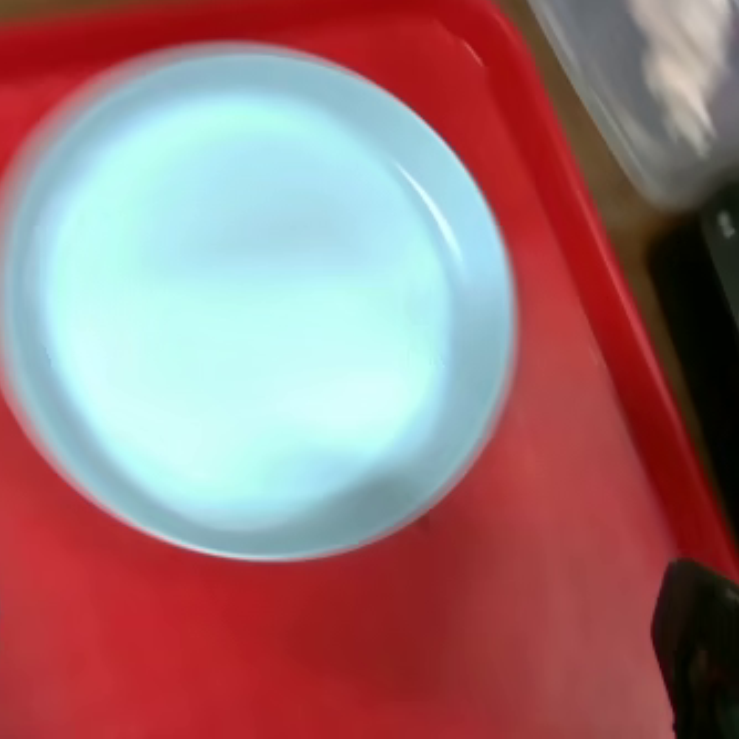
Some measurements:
[request] How far must the jaws travel forward to reach the level of the round pale-blue plate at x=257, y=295? Use a full sentence.
[reply] The gripper's remaining advance to be level with the round pale-blue plate is 180 millimeters.
[request] To center the gripper on the round pale-blue plate, go left or right? Use a full sentence.
[reply] Relative to the end effector, the round pale-blue plate falls on the left.
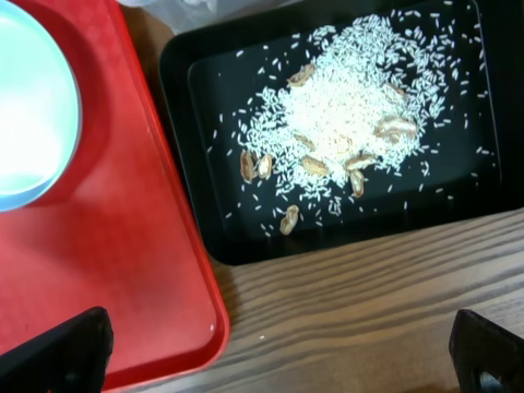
[request] How far must the jaws travel forward to reach the level of the shallow black tray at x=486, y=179? Use a full sentence.
[reply] The gripper's remaining advance to be level with the shallow black tray is 211 millimeters.
[request] To center the gripper on the shallow black tray, go left or right? Use a full sentence.
[reply] Relative to the end effector, the shallow black tray falls on the right.
